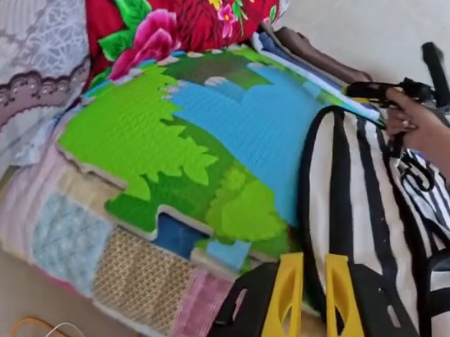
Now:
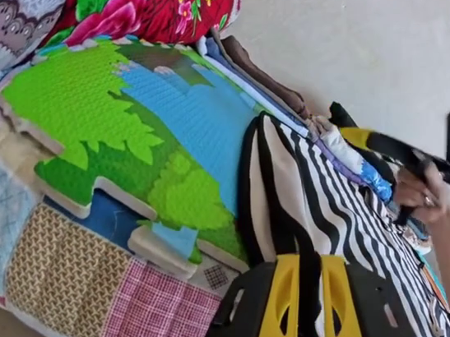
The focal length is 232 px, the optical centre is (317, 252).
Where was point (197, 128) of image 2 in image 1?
[253, 136]
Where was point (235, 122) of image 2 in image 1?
[296, 119]
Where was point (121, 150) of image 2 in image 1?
[178, 176]
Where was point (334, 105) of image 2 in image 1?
[406, 82]
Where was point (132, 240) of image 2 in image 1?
[192, 257]
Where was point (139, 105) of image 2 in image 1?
[192, 126]
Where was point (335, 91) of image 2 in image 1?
[406, 65]
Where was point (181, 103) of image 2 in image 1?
[235, 114]
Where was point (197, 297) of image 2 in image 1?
hidden
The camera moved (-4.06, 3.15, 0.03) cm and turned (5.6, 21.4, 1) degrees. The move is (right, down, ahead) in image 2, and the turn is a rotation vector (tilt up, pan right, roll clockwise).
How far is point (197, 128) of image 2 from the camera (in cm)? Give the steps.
Match in image 1: (253, 136)
Lens distortion: too large to triangulate
Depth ≈ 26.5 cm
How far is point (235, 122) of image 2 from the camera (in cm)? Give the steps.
Match in image 1: (296, 119)
Lens distortion: too large to triangulate
Depth ≈ 39.1 cm
